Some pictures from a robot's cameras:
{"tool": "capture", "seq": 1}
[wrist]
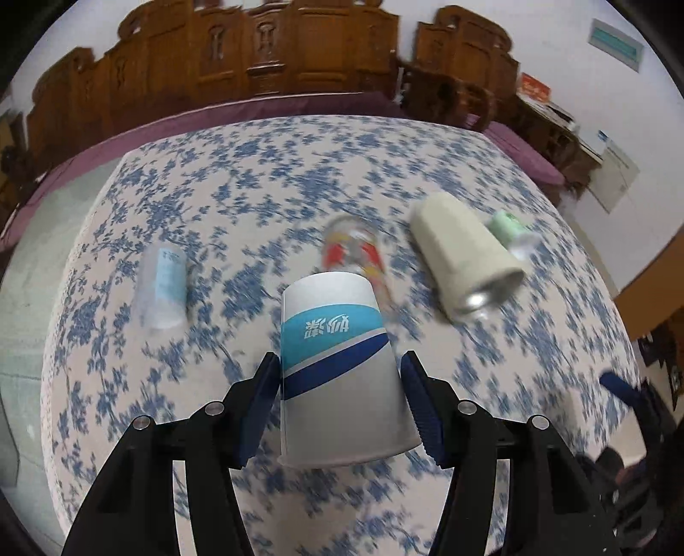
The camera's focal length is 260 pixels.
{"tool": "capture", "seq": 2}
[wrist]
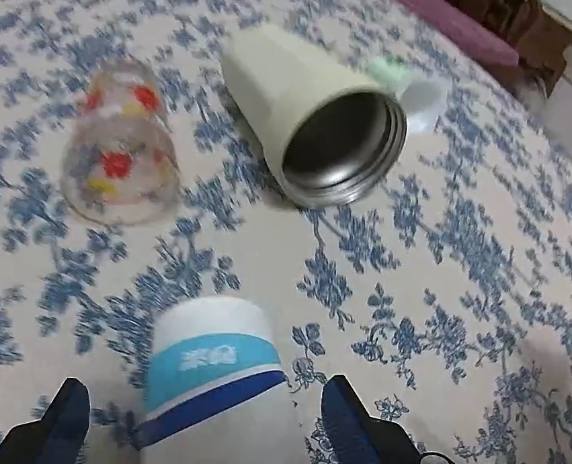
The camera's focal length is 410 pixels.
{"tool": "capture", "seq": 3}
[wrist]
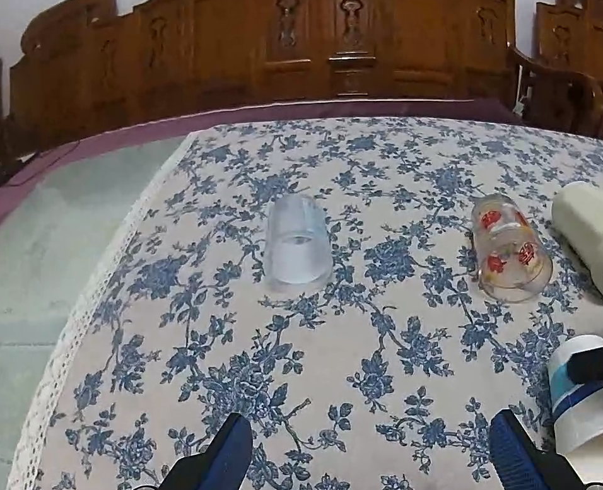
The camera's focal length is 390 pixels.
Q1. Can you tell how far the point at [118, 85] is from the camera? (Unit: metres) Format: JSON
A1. {"answer_m": 1.346}

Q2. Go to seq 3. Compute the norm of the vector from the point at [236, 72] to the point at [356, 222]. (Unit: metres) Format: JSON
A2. {"answer_m": 1.125}

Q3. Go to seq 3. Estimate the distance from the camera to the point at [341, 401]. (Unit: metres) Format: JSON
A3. {"answer_m": 0.246}

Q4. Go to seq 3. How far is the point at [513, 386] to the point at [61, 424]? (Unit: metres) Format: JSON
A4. {"answer_m": 0.355}

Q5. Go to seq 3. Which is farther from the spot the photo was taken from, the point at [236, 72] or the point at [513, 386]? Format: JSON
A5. {"answer": "point at [236, 72]"}

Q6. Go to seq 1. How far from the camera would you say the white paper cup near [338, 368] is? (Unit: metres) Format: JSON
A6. {"answer_m": 0.102}

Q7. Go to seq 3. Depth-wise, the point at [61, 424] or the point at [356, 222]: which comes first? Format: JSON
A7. {"answer": "point at [61, 424]"}

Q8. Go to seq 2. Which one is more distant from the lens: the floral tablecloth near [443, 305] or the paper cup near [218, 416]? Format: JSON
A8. {"answer": "floral tablecloth"}

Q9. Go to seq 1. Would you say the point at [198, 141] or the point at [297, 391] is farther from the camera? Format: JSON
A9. {"answer": "point at [198, 141]"}

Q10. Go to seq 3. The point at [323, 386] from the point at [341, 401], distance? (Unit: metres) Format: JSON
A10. {"answer_m": 0.018}

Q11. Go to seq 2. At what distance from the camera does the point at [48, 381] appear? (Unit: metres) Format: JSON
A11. {"answer_m": 0.164}

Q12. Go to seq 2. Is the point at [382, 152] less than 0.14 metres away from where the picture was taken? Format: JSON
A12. {"answer": false}

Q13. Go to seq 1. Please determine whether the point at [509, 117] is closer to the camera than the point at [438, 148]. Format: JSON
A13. {"answer": false}

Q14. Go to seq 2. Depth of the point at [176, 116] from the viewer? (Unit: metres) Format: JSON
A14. {"answer_m": 0.308}

